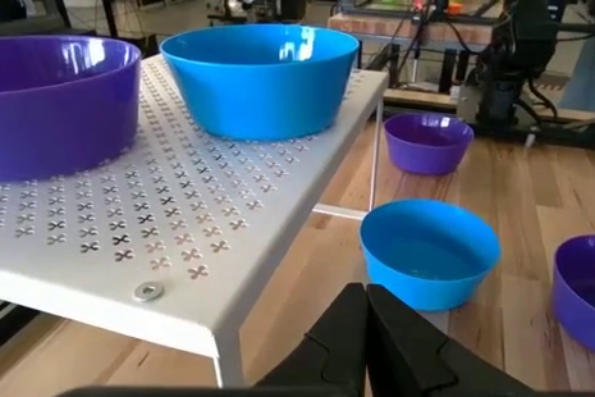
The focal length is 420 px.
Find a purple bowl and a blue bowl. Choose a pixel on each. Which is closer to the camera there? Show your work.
Purple bowl: pixel (416, 128), depth ~ 60.3 cm
Blue bowl: pixel (260, 72), depth ~ 21.6 cm
Compare the depths: 21.6 < 60.3
Closer: blue bowl
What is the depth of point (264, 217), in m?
0.19
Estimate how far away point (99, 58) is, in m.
0.25
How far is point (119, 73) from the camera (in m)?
0.20
